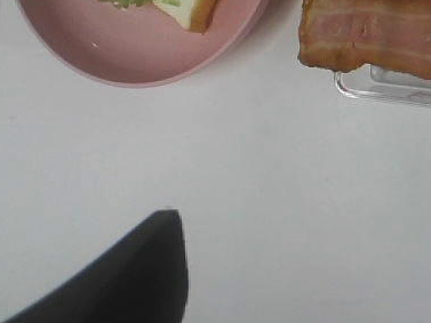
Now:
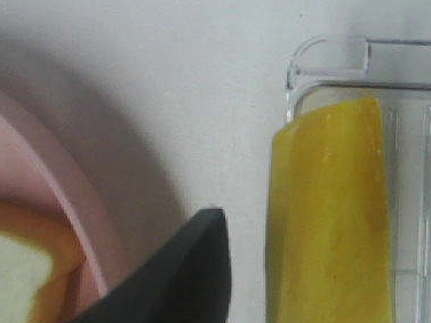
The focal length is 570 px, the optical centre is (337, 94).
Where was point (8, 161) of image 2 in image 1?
out of view
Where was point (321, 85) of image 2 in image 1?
out of view
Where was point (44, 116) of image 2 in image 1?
out of view
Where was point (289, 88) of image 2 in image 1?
out of view
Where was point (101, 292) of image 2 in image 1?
out of view
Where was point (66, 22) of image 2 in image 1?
out of view
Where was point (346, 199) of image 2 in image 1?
out of view
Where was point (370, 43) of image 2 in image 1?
out of view
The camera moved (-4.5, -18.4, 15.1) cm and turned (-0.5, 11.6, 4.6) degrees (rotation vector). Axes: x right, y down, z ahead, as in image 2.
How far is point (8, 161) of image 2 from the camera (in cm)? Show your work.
In image 1: out of view, so can't triangulate
Estimated depth ≈ 19.6 cm
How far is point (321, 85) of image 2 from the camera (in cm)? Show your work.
In image 1: out of view, so can't triangulate
Estimated depth ≈ 19.3 cm
